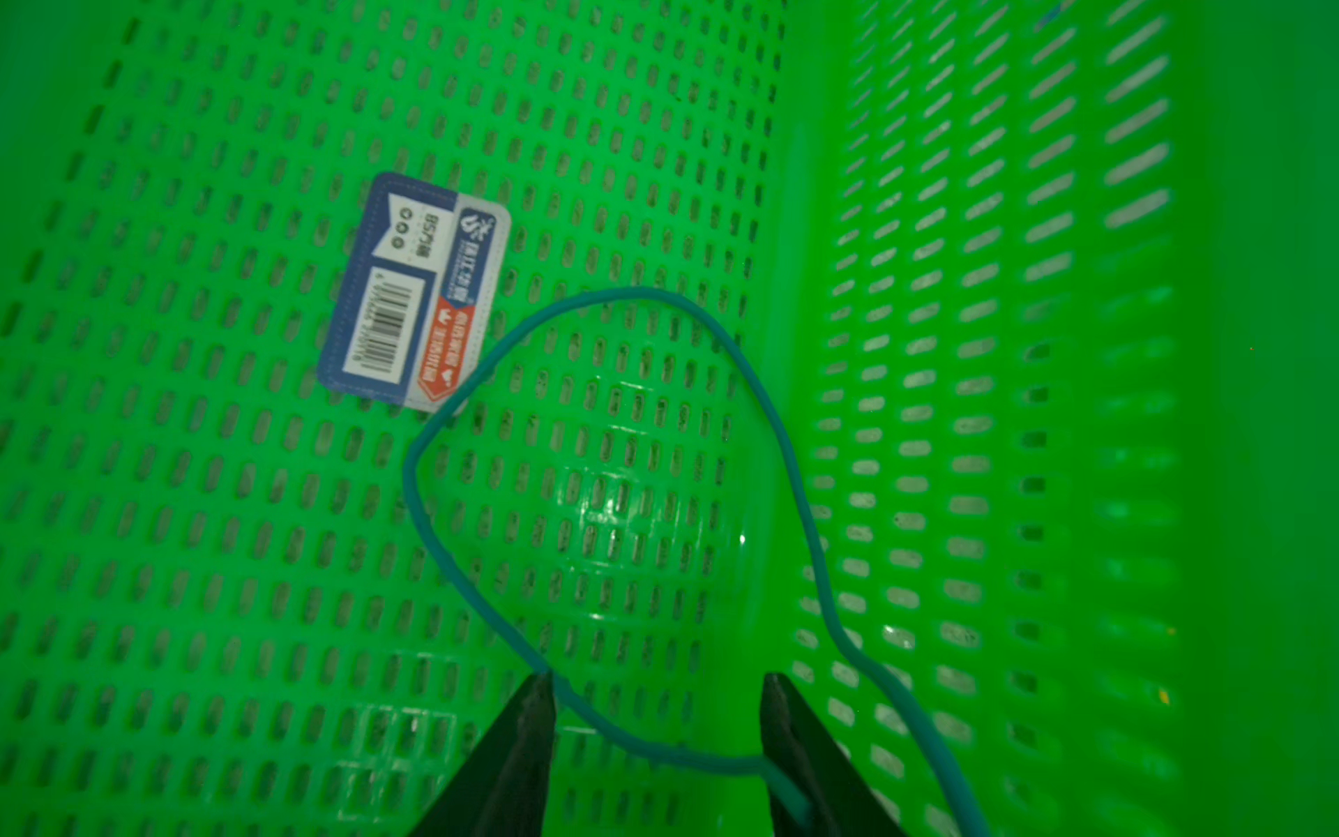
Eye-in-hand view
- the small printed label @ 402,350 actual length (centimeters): 6.5
